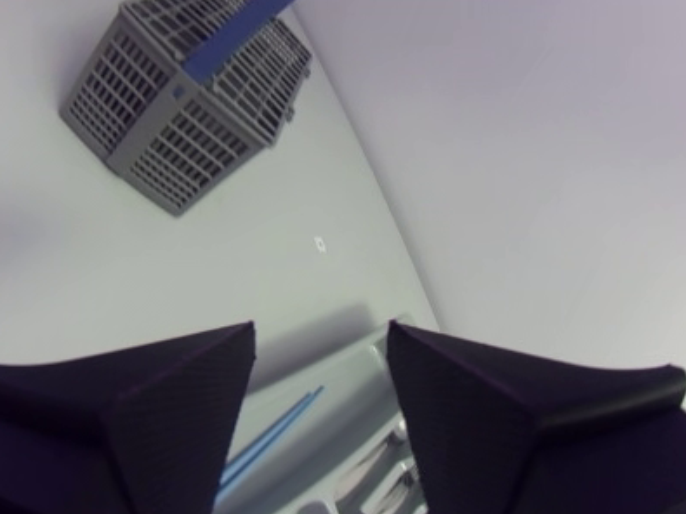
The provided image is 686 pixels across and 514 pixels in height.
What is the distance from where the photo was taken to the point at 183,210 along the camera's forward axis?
30.4 centimetres

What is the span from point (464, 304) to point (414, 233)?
0.520ft

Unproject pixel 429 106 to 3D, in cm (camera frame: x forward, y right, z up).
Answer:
(67.7, 16.2, 27.4)

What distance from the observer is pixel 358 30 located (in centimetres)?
74.1

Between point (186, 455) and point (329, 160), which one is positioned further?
point (329, 160)

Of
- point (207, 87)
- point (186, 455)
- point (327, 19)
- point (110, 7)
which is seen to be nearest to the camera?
point (186, 455)

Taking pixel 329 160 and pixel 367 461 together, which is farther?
pixel 329 160

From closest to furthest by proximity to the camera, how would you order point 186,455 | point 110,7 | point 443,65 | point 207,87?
point 186,455, point 207,87, point 110,7, point 443,65

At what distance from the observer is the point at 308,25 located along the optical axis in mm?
808

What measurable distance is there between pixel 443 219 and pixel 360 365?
0.345 metres

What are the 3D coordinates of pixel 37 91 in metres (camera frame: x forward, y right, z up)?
(0.229, -0.249, 0.131)

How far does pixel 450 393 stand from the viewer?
0.080m

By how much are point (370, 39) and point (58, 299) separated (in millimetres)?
750

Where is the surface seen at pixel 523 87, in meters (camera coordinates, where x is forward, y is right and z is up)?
(0.582, 0.314, 0.284)

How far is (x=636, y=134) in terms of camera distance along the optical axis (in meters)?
0.485

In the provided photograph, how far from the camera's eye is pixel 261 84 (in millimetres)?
280

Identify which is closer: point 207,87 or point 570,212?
point 207,87

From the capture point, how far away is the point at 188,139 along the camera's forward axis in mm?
246

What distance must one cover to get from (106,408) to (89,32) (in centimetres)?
41.7

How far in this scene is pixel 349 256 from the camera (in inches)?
20.88

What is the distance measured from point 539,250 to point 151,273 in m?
0.567

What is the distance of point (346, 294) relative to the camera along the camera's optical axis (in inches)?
19.06

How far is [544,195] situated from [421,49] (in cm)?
35.9
